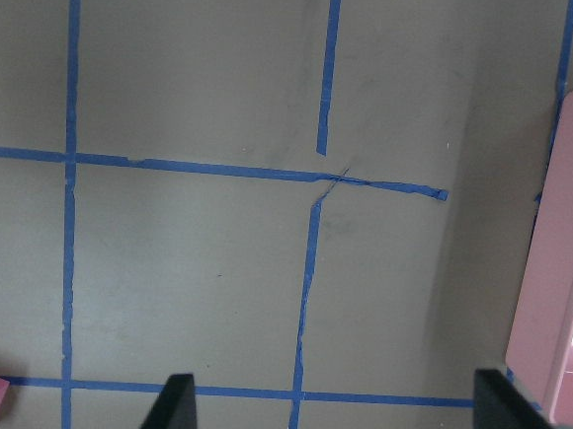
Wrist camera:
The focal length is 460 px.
far object the surface at column 196, row 377 vs the surface at column 514, row 393 = The surface at column 196, row 377.
the surface at column 283, row 372 camera distance = 19.2 in.
measured depth of the surface at column 190, row 336 = 18.9 in.
depth at the surface at column 427, row 61 = 17.6 in.
